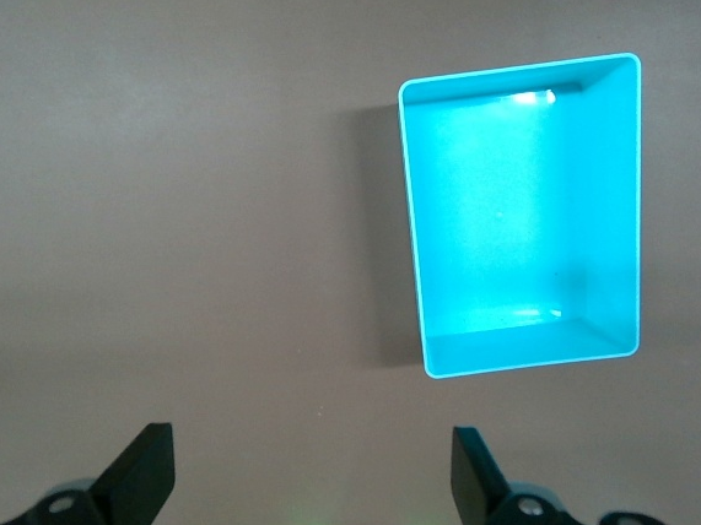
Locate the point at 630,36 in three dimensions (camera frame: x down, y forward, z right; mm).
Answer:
(-269, 561, 333)

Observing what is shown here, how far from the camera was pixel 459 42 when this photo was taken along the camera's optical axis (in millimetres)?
562

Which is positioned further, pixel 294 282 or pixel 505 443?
pixel 505 443

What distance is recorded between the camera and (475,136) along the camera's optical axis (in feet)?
1.912

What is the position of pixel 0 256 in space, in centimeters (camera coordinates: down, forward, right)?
(-0.7, 61.1, -45.6)

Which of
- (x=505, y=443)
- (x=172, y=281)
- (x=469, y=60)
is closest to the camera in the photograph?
(x=469, y=60)

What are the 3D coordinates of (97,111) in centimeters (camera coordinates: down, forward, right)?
(-18.5, 57.6, -30.9)

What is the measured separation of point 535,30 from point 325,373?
503mm

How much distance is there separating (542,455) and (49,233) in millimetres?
734

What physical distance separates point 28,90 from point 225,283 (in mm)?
332

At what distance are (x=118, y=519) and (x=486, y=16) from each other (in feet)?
1.987

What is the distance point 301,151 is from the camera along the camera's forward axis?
0.587 m

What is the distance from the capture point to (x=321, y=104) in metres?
0.576

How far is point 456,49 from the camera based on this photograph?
56.4cm

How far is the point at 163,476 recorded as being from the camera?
0.144 metres

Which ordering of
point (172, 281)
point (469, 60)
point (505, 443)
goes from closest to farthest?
point (469, 60) < point (172, 281) < point (505, 443)

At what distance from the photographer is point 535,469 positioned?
0.678 metres

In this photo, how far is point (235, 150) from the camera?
1.922ft

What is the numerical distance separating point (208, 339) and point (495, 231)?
40.3 centimetres

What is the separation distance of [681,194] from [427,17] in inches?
15.32

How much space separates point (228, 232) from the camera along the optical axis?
60.6 centimetres

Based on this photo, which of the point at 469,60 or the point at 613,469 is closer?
the point at 469,60
